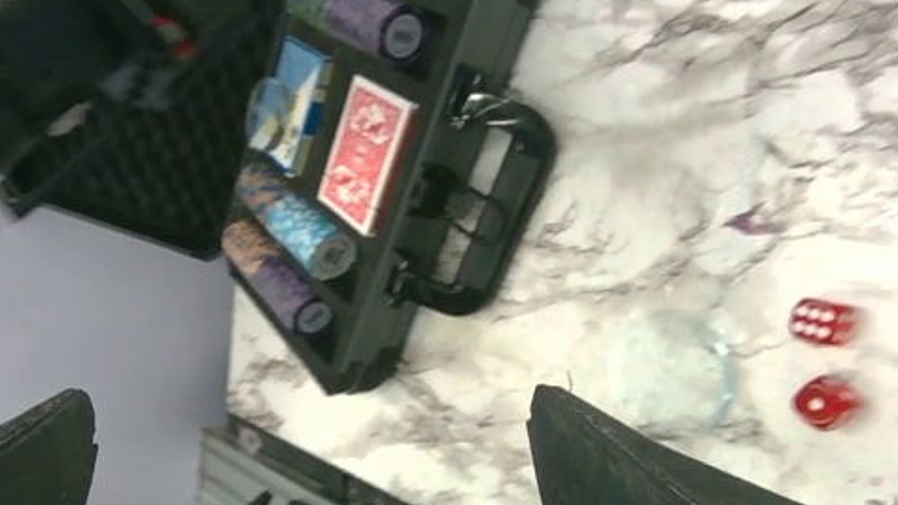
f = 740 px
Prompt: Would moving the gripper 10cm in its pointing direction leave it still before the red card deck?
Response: yes

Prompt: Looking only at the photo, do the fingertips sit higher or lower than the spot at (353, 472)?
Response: higher

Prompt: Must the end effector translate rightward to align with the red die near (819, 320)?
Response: yes

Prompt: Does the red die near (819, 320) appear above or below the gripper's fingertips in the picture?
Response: above

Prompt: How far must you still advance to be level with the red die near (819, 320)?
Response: 11.0cm

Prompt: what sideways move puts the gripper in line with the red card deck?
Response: right by 3.0cm

